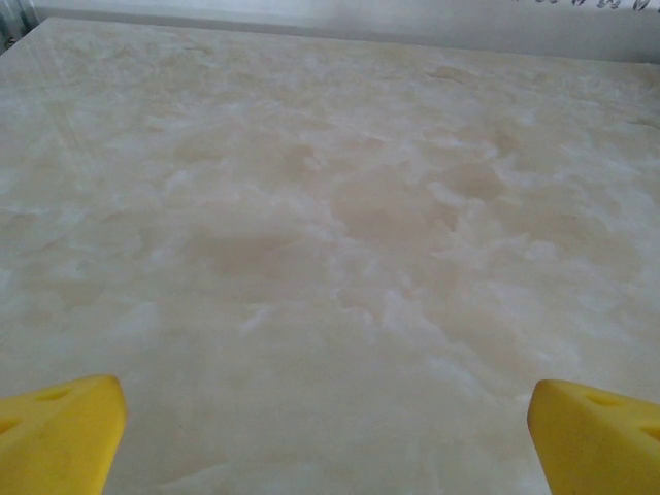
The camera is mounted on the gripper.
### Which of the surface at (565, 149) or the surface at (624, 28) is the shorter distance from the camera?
The surface at (565, 149).

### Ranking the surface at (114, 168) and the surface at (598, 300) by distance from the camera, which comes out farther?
The surface at (114, 168).

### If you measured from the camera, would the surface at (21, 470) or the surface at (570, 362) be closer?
The surface at (21, 470).

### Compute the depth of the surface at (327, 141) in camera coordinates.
26.9 centimeters.

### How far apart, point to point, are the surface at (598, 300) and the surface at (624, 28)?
34.9 centimeters.

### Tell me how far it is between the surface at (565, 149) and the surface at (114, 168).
29.8 centimeters.

